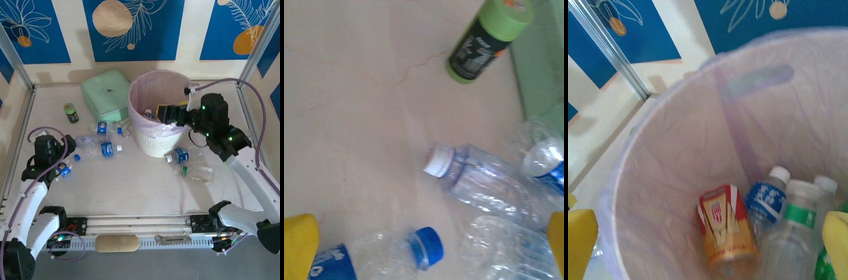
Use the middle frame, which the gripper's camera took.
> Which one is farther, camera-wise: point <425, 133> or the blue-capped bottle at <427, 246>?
point <425, 133>
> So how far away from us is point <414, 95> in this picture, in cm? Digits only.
27
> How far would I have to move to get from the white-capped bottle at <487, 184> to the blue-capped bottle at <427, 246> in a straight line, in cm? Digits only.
8
